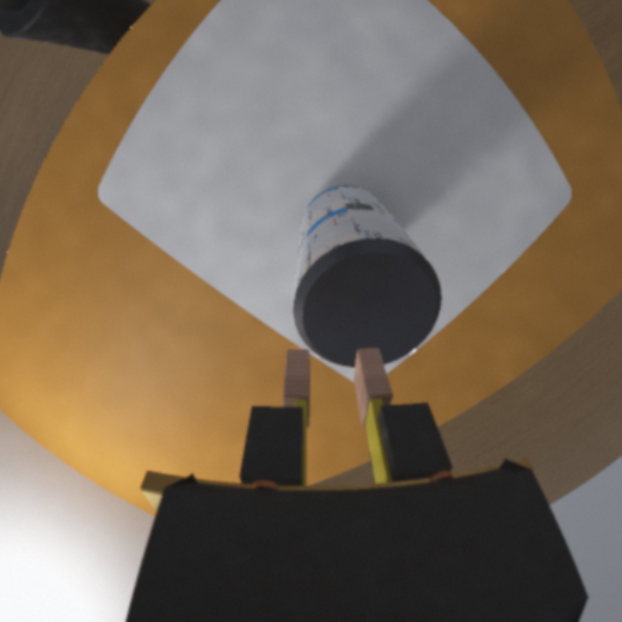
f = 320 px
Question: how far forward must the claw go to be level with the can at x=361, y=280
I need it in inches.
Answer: 1.0

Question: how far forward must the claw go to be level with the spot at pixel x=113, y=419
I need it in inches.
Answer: 6.6

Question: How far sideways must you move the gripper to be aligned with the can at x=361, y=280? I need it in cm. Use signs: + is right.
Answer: 1.2

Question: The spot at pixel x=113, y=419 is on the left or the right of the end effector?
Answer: left

